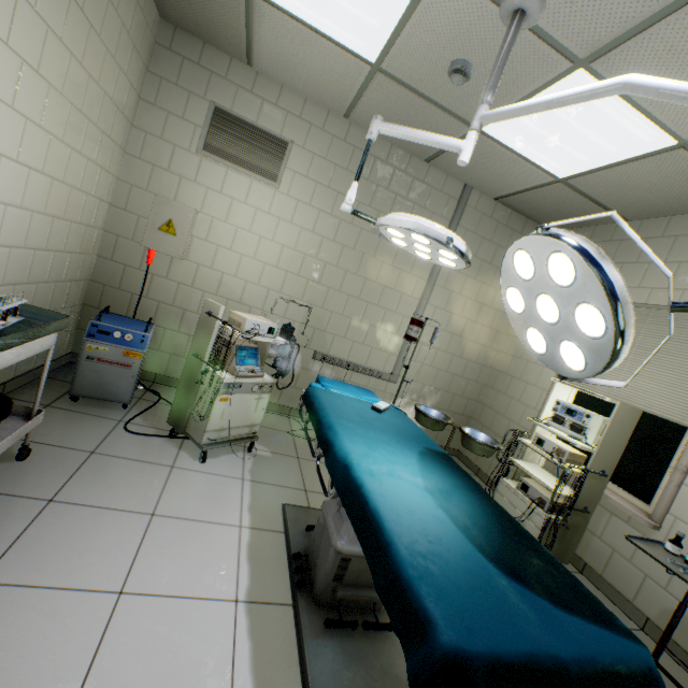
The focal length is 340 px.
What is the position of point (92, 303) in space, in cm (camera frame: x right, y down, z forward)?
(-248, -40, 340)

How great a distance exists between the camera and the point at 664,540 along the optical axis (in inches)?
102

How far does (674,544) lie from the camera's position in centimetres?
214

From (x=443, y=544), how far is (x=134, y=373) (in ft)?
8.83

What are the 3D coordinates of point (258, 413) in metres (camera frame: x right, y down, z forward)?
(-0.73, 0.59, 2.95)

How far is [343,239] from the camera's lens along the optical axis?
12.7 feet

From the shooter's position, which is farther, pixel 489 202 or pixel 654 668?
pixel 489 202

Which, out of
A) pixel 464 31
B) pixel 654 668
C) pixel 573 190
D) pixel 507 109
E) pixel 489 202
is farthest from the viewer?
pixel 489 202

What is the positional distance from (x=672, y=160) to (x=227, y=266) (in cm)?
384

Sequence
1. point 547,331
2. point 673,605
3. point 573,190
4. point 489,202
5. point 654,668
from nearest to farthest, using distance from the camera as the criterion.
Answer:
point 654,668 → point 547,331 → point 673,605 → point 573,190 → point 489,202

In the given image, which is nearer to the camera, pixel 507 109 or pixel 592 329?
pixel 592 329

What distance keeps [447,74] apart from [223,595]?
3.45 m

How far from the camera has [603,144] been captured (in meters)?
2.61

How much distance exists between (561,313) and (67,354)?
409 cm

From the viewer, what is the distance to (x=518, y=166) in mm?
3299

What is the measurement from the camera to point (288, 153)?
354 centimetres

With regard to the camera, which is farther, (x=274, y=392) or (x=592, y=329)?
(x=274, y=392)

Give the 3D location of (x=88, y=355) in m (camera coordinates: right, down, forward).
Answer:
(-1.97, 0.09, 2.66)

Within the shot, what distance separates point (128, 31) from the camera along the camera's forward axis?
104 inches

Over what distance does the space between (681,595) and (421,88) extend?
4.18 m

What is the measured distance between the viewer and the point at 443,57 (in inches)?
92.4

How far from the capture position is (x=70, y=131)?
2.35 m

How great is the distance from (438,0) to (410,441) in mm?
2523
